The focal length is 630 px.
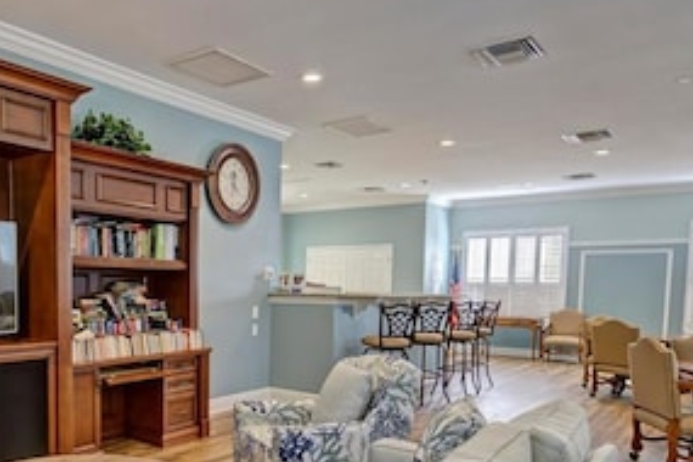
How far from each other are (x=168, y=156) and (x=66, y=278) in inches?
70.7

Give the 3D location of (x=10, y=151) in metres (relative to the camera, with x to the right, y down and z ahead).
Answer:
(-2.06, -0.49, 3.63)

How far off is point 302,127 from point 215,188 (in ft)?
4.20

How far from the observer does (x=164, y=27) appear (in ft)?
12.8

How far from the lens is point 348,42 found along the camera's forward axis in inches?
168

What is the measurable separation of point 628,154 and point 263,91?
4871mm

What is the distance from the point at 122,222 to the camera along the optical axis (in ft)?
14.7

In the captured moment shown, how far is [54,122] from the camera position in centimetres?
358

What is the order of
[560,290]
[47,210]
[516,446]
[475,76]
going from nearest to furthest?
[516,446], [47,210], [475,76], [560,290]

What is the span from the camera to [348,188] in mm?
10310

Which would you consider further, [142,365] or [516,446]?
[142,365]

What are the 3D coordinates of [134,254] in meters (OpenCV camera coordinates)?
(-1.59, 0.17, 4.49)

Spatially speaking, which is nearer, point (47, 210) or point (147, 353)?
point (47, 210)

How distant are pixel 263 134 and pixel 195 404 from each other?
9.05ft

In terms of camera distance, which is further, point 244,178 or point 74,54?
point 244,178

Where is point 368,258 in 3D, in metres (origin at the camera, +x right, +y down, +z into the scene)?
(0.30, 0.57, 11.71)

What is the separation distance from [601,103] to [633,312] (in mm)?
5707

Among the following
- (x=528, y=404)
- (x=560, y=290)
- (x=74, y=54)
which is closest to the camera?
(x=74, y=54)

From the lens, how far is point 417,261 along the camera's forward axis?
36.7 ft

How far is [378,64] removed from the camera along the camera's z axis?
15.4 feet

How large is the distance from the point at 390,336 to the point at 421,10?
3.47 metres

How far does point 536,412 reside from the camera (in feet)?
7.11

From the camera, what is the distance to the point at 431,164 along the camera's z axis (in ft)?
27.8
